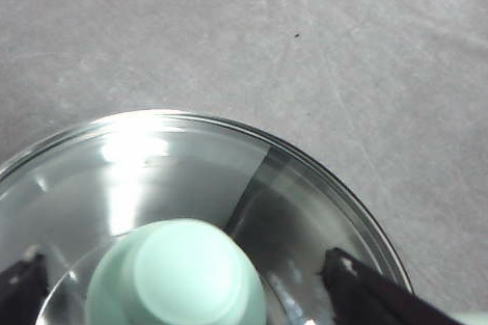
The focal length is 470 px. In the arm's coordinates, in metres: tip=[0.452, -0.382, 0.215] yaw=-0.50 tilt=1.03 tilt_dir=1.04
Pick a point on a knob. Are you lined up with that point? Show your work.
Knob: at (177, 303)
Spot straight below the gripper: (190, 265)
Error right in the image: about -0.004 m
Error up in the image: about -0.014 m
Image right, in the arm's axes = (cos(yaw), sin(yaw)) = (cos(-0.50), sin(-0.50)) = (0.878, -0.479)
Image up, in the arm's axes = (-sin(yaw), cos(yaw)) = (0.479, 0.878)
Move = error right * image right + error up * image up = -0.004 * (0.878, -0.479) + (-0.014) * (0.479, 0.878) = (-0.010, -0.010) m
Goal = tip + move = (0.452, -0.382) + (-0.010, -0.010) = (0.442, -0.392) m
Distance to move = sqrt((-0.010)^2 + (-0.010)^2) = 0.014 m
Lined up (within 0.02 m)? 0.014 < 0.02, so yes
